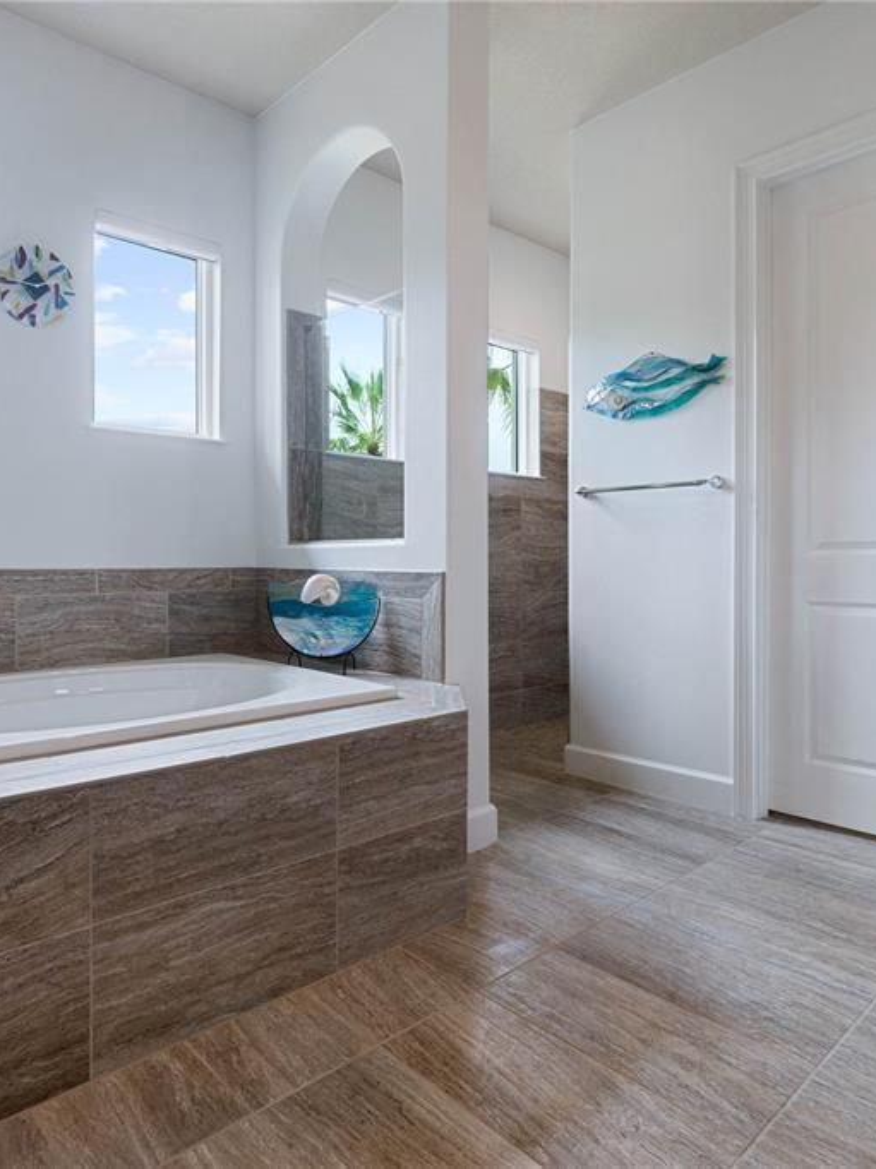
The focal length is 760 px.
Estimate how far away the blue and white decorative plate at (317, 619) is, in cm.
253.1
